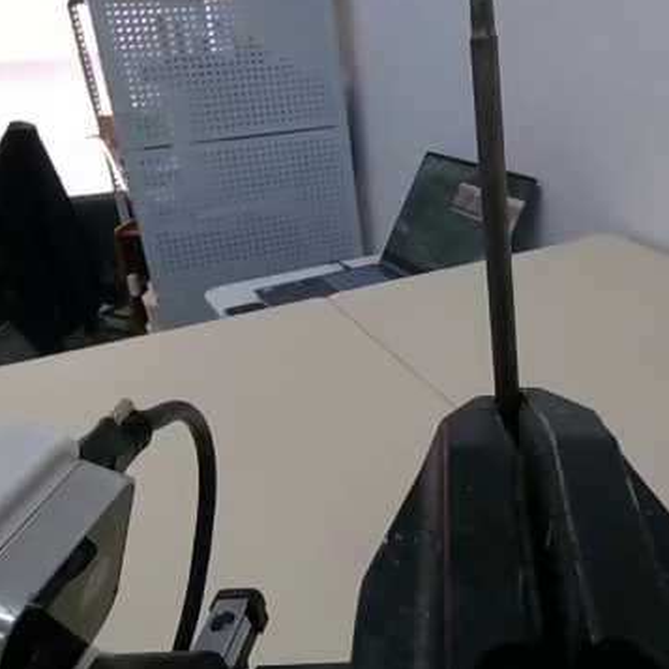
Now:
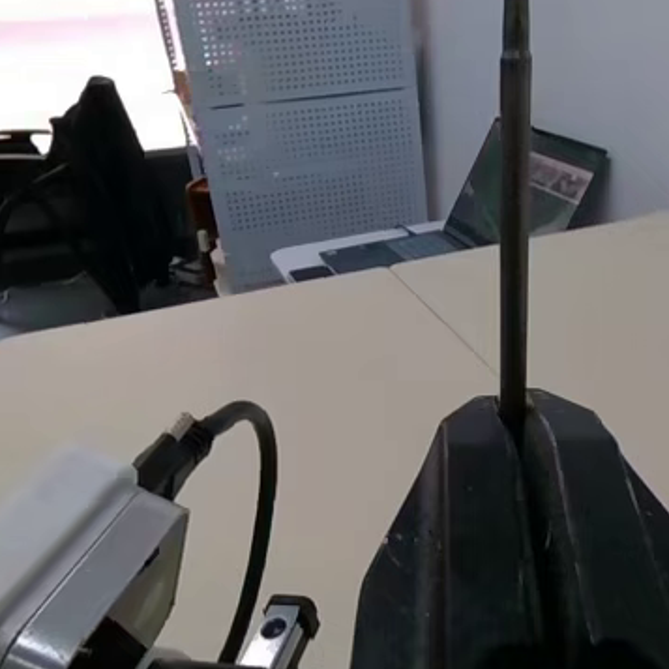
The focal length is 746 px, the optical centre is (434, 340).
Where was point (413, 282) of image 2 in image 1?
[353, 310]
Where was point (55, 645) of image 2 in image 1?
[0, 602]
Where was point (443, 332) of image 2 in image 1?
[384, 356]
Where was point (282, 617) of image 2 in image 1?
[229, 610]
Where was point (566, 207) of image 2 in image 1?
hidden
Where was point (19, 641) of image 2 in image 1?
out of view
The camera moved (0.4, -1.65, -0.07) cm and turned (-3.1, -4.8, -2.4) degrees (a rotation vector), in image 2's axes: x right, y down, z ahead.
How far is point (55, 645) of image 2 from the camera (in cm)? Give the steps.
Same point in image 1: (0, 602)
Lens distortion: too large to triangulate
Depth ≈ 11.2 cm
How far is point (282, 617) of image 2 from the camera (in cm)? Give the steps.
Same point in image 1: (229, 610)
Lens distortion: small
Corrected for the turn = (229, 610) rotated by (3.1, 4.8, 2.4) degrees = (288, 553)
Parallax in y = 553 - 617 = -64 px
Pixels from centre = 553 - 340 = 213 px
Depth = (focal length · move down - pixels from centre · move ahead) / parallax = (746 · (-1.65) - 213 · (-0.07)) / (-64) = (-1230.9 - (-14.91)) / (-64) = -1215.99 / (-64) = 19.0 cm
